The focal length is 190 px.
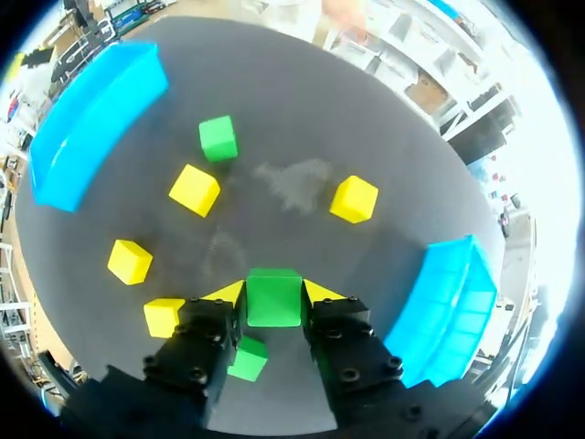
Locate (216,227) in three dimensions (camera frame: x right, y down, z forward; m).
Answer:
(-0.058, 0.012, 0.166)

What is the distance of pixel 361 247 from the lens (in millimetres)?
178

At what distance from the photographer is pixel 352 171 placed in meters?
0.193

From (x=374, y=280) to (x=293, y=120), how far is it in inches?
7.53

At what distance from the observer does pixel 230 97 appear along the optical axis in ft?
0.637

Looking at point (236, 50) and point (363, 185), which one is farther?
point (236, 50)

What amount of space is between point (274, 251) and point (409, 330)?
16.6 centimetres

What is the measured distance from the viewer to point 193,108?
186 mm

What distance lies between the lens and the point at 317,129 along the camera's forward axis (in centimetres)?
19.8

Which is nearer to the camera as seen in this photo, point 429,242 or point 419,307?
point 419,307

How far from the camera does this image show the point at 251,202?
0.571 ft

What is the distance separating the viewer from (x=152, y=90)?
167 millimetres

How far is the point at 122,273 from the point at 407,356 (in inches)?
10.73

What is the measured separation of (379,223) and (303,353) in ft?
0.504

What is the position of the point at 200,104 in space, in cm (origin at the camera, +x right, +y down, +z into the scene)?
(-9.5, -12.8, 18.8)

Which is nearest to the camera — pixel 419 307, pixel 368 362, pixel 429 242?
pixel 368 362

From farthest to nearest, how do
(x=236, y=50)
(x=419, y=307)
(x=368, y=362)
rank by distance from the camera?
(x=236, y=50) → (x=419, y=307) → (x=368, y=362)

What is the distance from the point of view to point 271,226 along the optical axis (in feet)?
0.565

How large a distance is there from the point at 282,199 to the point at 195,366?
0.151 metres

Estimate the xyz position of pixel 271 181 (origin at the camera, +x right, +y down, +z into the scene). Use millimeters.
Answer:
(-8, -30, 180)

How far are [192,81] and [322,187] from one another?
0.218 meters

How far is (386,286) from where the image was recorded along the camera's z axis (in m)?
0.173

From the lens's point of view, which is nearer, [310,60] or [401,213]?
[401,213]
